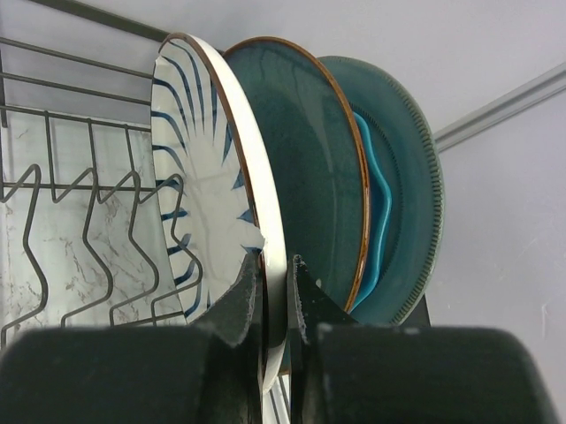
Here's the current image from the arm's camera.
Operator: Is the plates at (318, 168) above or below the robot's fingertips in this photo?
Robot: In the photo, the plates at (318, 168) is above the robot's fingertips.
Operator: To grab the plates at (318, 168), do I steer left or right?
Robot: From what I can see, right.
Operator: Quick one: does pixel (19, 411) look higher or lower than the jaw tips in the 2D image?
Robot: Pixel (19, 411) is lower in the 2D image.
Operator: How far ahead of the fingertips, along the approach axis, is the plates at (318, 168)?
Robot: Something like 5.2 centimeters.
